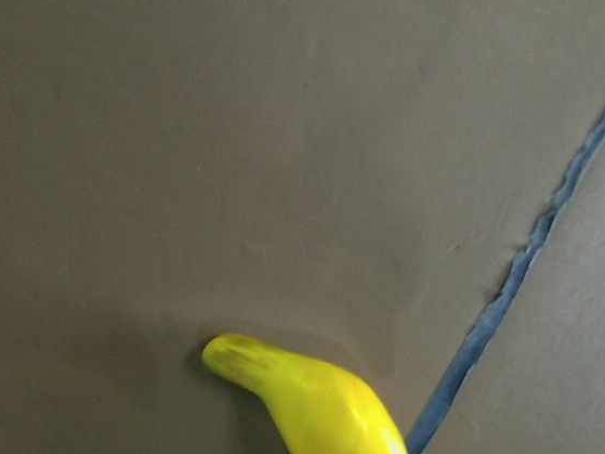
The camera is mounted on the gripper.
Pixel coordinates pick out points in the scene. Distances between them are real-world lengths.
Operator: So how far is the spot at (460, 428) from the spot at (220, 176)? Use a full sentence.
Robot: The Euclidean distance from the spot at (460, 428) to the spot at (220, 176) measures 138 mm.
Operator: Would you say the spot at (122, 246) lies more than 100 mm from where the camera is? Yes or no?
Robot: yes
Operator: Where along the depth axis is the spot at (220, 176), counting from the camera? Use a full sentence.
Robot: The spot at (220, 176) is at a depth of 177 mm.
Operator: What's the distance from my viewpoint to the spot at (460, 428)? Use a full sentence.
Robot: The spot at (460, 428) sits 202 mm from the camera.
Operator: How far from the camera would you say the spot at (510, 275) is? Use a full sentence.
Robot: The camera depth at the spot at (510, 275) is 198 mm.
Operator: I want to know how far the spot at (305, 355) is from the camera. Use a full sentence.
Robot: The photo places the spot at (305, 355) at a depth of 188 mm.
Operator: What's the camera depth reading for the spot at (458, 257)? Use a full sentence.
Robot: The camera is separated from the spot at (458, 257) by 194 mm.
